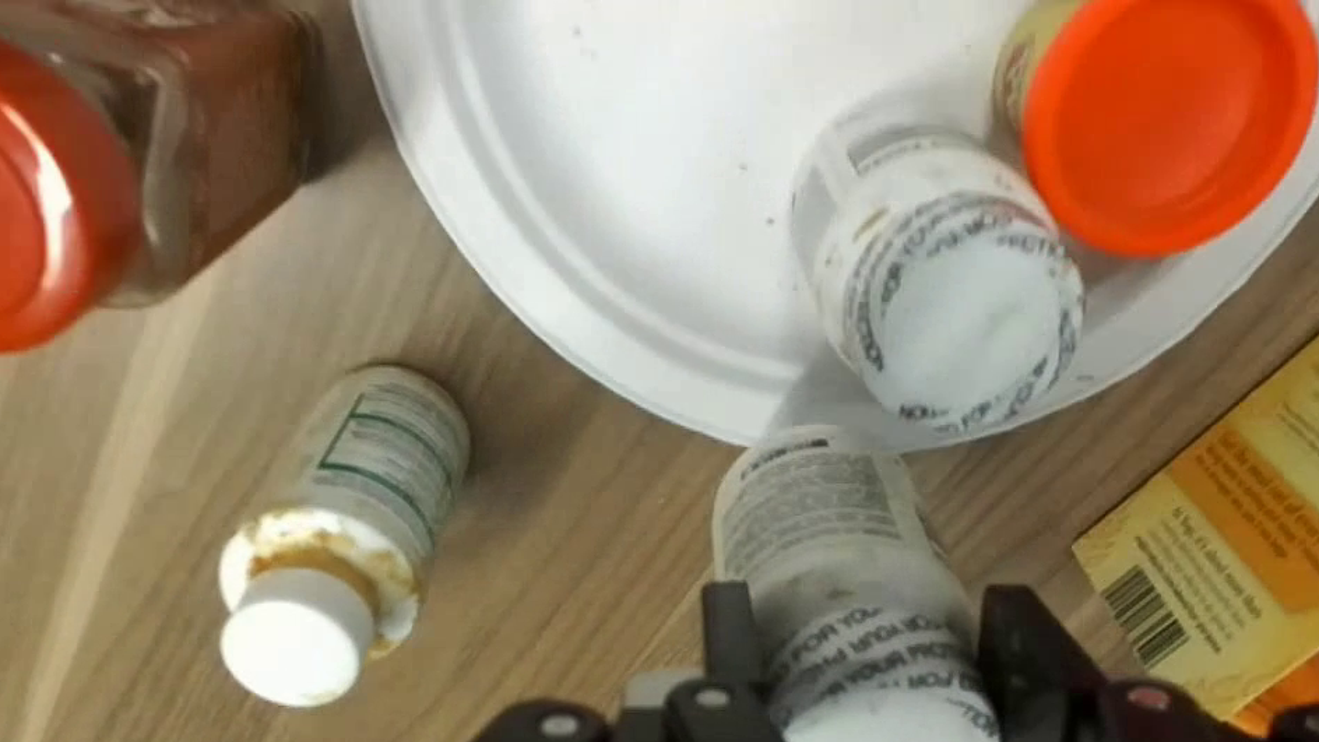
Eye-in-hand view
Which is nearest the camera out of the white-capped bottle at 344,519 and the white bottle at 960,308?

the white bottle

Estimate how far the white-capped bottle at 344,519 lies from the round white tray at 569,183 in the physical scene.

9.2 centimeters

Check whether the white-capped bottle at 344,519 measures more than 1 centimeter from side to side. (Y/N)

Y

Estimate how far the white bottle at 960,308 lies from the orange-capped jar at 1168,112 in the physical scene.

5.7 centimeters

